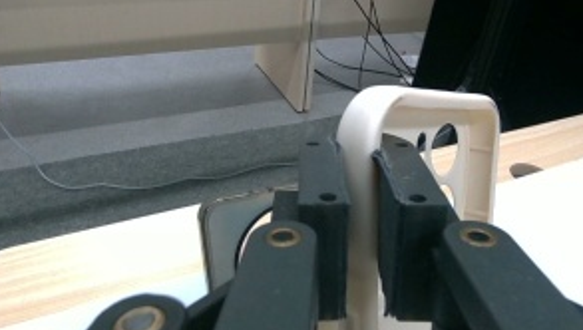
Depth of point 192,271 from the viewer? Tell me briefly.
=> Roughly 0.4 m from the viewpoint.
Distance of point 162,24 from the lens? Tell me briefly.
=> I'd say 1.5 m.
Measure how far point 249,2 and point 408,169 are from each other. Tell me briefly.
=> Roughly 1.6 m in a straight line.
Give me the depth of point 249,2. Tell me briefly.
=> 1.5 m.
What's the as-the-crow-flies distance from point 162,24 to point 478,0? Tell me briefly.
=> They're about 1.1 m apart.
Estimate the camera's range to point 408,169. Tell me briefly.
=> It's 0.1 m away.
Compute the depth of point 478,0 in camera coordinates. Tell me briefly.
=> Depth: 1.3 m.
What's the depth of point 251,136 in this frame? Tell me briefly.
=> That's 1.7 m.
